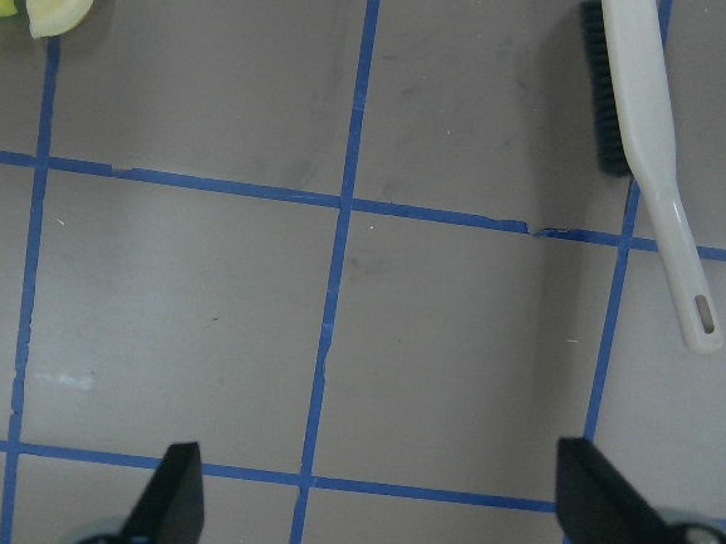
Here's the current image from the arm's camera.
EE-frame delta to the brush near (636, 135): 0.21 metres to the right; 0.11 metres up; 0.28 metres forward
